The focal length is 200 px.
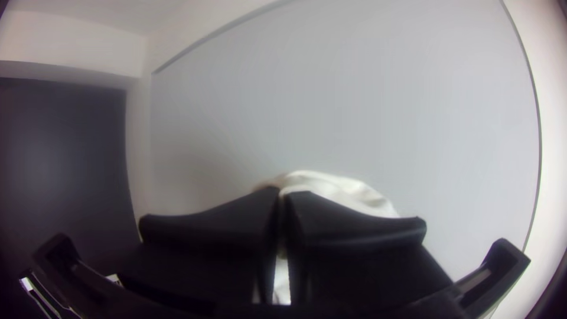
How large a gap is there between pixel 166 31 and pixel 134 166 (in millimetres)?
1014

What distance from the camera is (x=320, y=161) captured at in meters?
0.59

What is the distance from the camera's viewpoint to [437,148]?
43.7cm

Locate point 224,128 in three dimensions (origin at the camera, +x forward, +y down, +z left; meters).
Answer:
(0.775, -0.027, 0.236)

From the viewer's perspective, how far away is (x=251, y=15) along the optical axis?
73.8cm

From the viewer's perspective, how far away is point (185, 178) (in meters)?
0.89

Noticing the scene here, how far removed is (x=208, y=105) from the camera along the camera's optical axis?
0.82 m

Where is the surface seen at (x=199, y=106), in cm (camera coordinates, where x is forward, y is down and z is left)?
(85.2, -13.2, 37.8)

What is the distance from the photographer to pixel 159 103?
1.04 meters

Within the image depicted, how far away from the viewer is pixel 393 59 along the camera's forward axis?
0.50 meters

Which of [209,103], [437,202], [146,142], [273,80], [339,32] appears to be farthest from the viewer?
[146,142]

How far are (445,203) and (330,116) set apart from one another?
0.44 m

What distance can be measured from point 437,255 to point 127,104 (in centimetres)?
216.8

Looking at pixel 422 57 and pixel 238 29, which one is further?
pixel 238 29

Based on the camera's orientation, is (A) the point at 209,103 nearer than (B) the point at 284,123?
No

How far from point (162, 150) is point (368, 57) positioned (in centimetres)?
110.5

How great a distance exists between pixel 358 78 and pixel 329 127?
169 millimetres

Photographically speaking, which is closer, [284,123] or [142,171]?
[284,123]

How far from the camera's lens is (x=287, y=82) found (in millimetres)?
655

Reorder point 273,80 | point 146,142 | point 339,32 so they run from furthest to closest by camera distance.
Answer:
point 146,142 → point 273,80 → point 339,32

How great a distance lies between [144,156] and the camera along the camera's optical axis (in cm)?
112.8

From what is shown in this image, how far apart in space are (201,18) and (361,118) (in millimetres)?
949

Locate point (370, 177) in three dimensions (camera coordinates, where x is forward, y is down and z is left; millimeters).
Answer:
(523, 118, -241)
